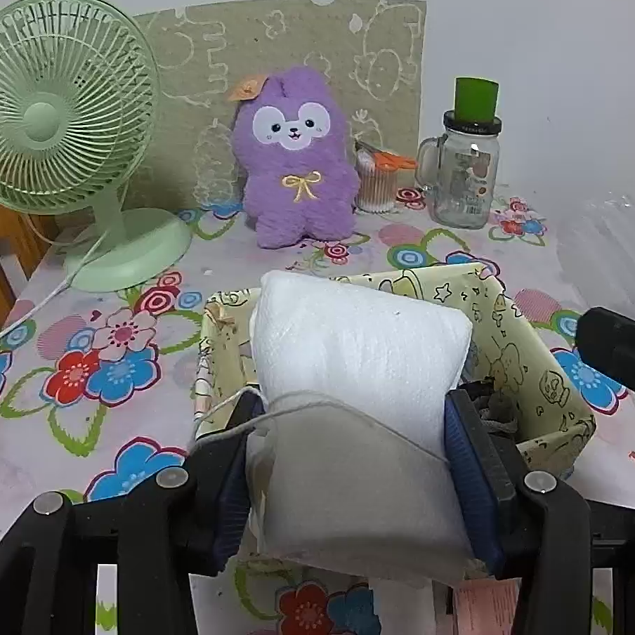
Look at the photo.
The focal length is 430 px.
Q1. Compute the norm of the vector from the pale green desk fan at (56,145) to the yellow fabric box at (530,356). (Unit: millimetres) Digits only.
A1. 395

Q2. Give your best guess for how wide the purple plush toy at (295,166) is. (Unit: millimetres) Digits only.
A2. 132

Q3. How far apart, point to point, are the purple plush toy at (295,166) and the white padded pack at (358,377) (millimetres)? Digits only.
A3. 399

